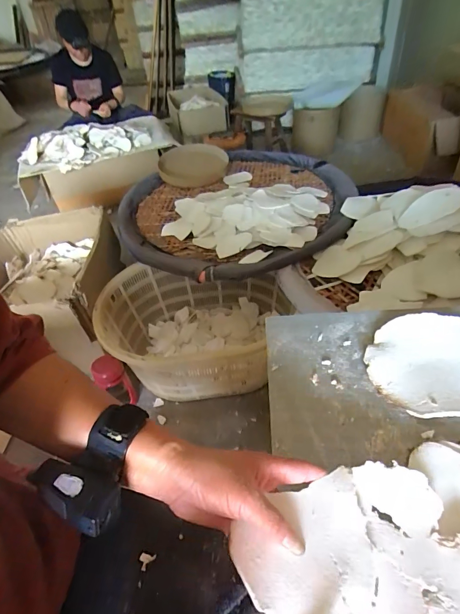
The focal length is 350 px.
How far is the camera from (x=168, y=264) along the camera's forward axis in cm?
110.4

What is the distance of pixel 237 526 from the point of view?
0.281 meters

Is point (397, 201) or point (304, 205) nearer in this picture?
point (397, 201)

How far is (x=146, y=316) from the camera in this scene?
48.65 inches

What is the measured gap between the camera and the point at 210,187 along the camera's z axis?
1.558 meters

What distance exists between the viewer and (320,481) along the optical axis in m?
0.316

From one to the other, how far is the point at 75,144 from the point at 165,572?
91.12 inches

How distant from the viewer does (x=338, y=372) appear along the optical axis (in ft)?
1.451

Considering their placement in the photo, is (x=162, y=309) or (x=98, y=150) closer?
(x=162, y=309)

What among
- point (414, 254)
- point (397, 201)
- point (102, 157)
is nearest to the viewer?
point (414, 254)

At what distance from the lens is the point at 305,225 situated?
1121 millimetres

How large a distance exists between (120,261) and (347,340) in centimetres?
112.4

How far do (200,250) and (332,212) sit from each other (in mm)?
457

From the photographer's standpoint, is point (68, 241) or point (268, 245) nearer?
point (268, 245)

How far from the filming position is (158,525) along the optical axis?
36.1 cm

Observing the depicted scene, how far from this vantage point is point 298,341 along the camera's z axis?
48.8 cm

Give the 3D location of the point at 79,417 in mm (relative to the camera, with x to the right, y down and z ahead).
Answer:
(-130, 95, 302)

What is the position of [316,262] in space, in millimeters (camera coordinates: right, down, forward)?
(253, -130, 1022)

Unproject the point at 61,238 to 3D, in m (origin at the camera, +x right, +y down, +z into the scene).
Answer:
(-0.661, -0.270, 1.375)

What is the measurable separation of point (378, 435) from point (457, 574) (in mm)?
130

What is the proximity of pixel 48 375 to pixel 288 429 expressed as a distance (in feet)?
0.840

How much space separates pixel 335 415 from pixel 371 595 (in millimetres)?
170

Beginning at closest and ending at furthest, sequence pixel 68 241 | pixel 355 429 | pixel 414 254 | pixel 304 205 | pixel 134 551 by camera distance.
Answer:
pixel 134 551 < pixel 355 429 < pixel 414 254 < pixel 304 205 < pixel 68 241
